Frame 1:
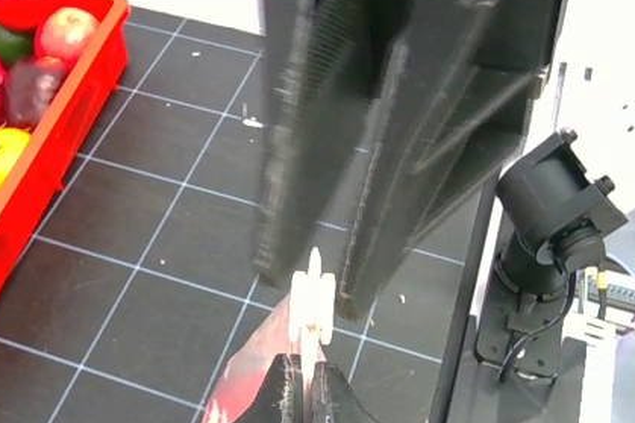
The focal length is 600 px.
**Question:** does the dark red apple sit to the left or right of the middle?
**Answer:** left

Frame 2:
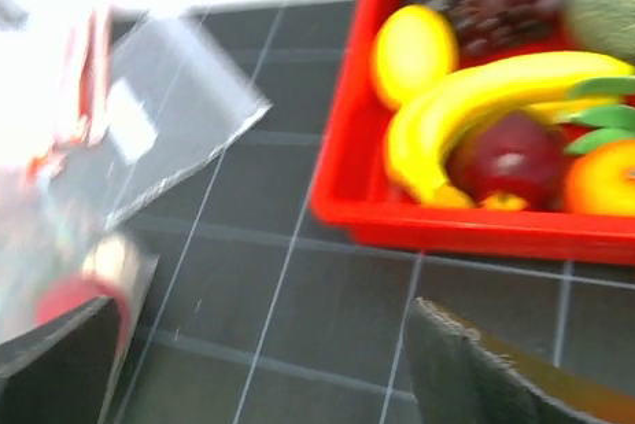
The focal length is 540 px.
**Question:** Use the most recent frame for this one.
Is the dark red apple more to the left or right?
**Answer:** right

